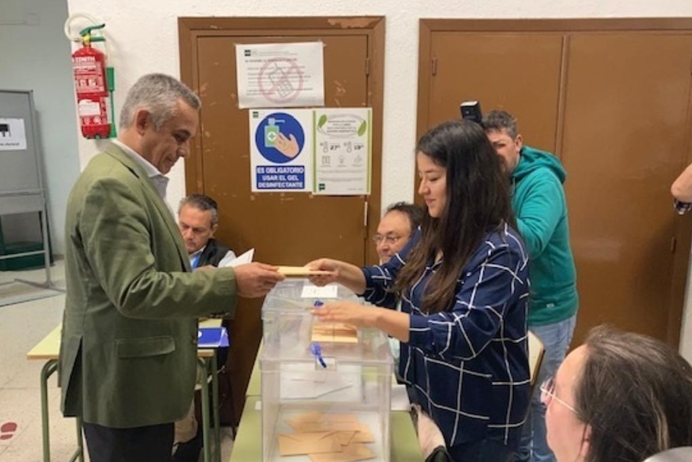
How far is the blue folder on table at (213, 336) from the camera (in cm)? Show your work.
Endpoints: (197, 337), (228, 337)
Real size ≈ 12.7 cm
Size in pixels = 228 - 197 = 31 px
Focal length ≈ 650 px
Distance = focal length * real size / size in pixels = 650 * 12.7 / 31 = 266.3 cm
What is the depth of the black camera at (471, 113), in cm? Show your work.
Endpoints: (461, 103), (483, 128)
Real size ≈ 12.2 cm
Size in pixels = sqrt((483 - 461)^2 + (128 - 103)^2) = 33 px
Distance = focal length * real size / size in pixels = 650 * 12.2 / 33 = 240.3 cm
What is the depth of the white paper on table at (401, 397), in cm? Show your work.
Endpoints: (400, 384), (400, 411)
Real size ≈ 7.9 cm
Size in pixels = 411 - 384 = 27 px
Distance = focal length * real size / size in pixels = 650 * 7.9 / 27 = 190.2 cm
